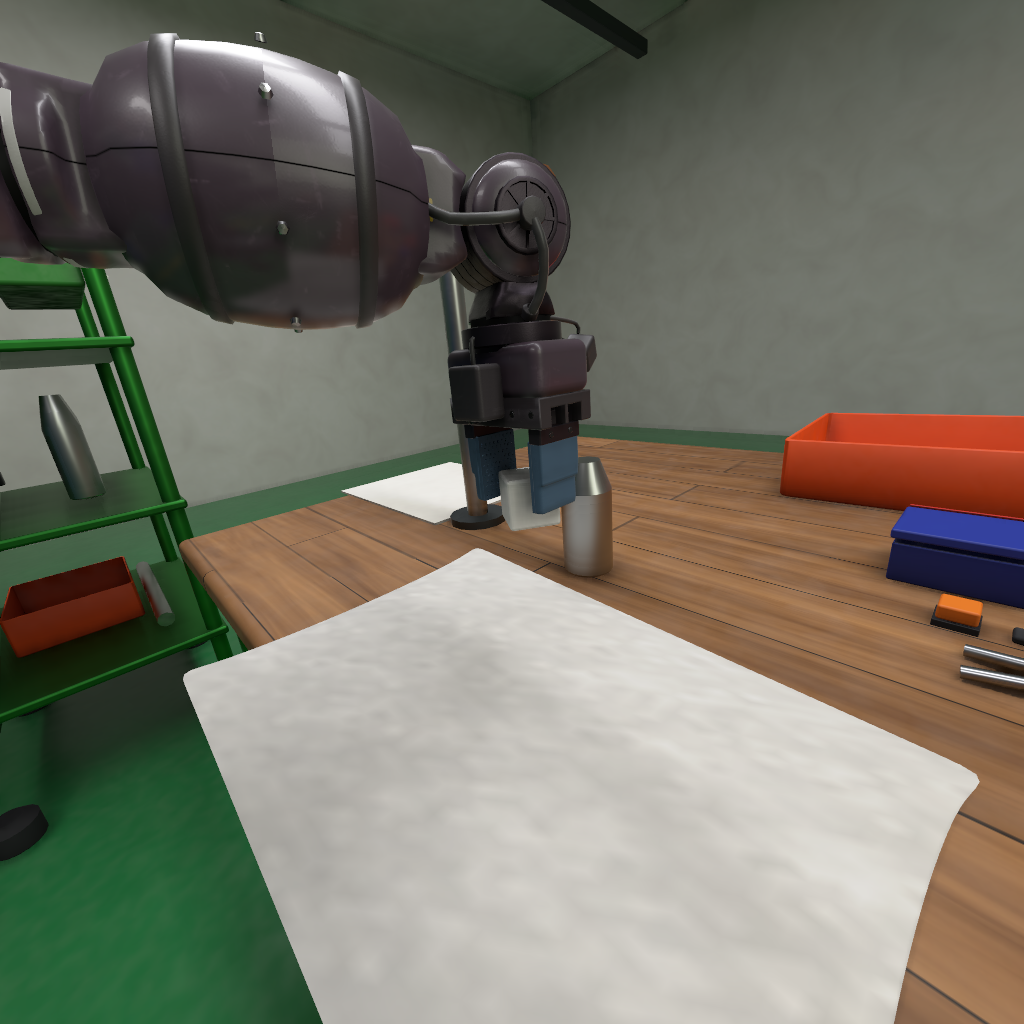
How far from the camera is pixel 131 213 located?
0.200m

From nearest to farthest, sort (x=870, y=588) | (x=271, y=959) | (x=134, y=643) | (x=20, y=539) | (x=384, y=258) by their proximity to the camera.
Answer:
(x=384, y=258)
(x=870, y=588)
(x=271, y=959)
(x=20, y=539)
(x=134, y=643)

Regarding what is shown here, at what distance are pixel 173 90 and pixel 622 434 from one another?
5.935m

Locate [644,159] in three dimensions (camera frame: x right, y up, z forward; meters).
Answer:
(1.501, 3.994, 5.221)

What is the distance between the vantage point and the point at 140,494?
53.75 inches

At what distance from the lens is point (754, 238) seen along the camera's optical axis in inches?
183.83

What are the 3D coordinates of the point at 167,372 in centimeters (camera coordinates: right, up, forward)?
(-298.5, 120.9, 399.4)

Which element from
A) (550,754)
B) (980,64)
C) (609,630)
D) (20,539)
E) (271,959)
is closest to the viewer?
(550,754)

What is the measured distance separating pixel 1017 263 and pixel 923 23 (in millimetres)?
1954

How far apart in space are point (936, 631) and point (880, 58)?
5.570 meters

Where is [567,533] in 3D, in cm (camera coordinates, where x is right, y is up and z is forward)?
(7.6, -3.0, 63.3)

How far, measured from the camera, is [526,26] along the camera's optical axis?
15.319ft

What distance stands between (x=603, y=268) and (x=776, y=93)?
224.3 centimetres

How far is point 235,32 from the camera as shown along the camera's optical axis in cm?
389.8

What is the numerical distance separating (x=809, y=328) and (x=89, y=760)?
19.260ft

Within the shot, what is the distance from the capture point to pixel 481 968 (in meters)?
0.225

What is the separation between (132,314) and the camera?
12.378 ft

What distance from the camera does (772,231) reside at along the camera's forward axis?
4.544 meters

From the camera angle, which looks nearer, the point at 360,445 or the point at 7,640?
the point at 7,640

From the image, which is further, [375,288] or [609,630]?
[609,630]

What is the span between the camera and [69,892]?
3.486ft

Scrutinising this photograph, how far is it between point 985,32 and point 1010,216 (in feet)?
4.188
